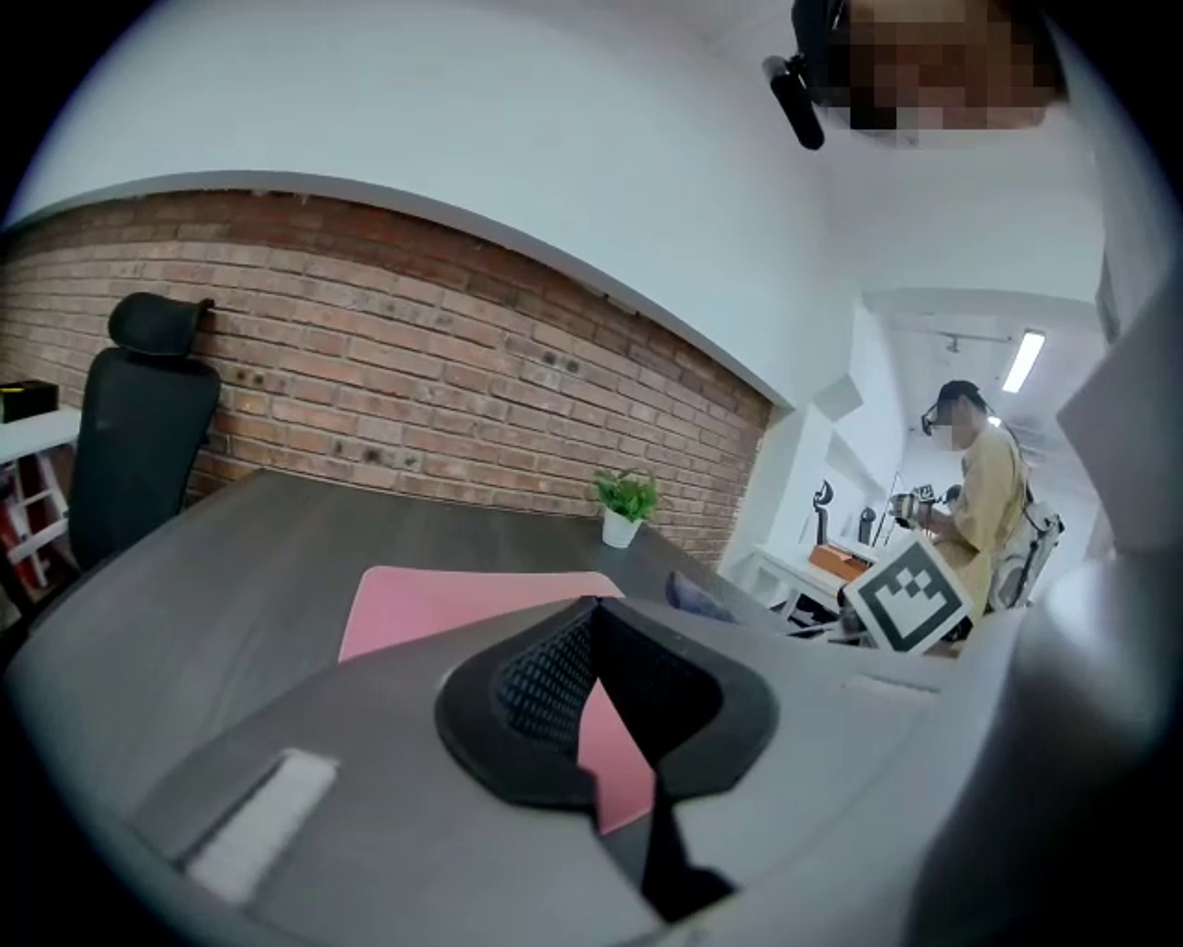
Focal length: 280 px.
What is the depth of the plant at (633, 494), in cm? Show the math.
Real size ≈ 15.5 cm
Edges: (599, 498), (656, 492)
Size in pixels = √((656 - 599)² + (498 - 492)²) = 57 px
Depth = focal length × real size / size in pixels = 280 × 15.5 / 57 = 76.1 cm
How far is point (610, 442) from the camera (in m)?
0.89
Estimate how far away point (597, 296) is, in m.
0.75
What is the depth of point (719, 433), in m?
1.13
